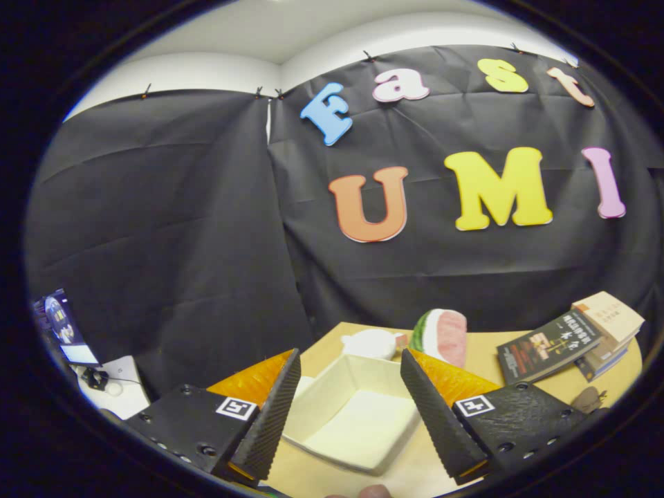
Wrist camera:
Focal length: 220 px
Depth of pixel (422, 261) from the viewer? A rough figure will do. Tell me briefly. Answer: Around 776 mm.
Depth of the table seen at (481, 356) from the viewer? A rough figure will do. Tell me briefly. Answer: Around 451 mm.
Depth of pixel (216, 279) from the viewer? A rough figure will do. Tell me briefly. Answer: Around 837 mm.
